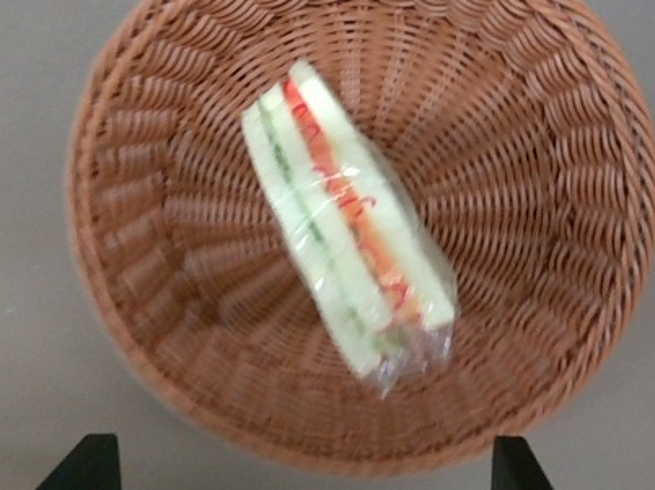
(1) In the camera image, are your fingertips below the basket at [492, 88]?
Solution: yes
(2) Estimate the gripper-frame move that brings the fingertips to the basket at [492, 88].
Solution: right 3.3 in, up 4.1 in, forward 7.3 in
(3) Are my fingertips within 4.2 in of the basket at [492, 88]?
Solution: no
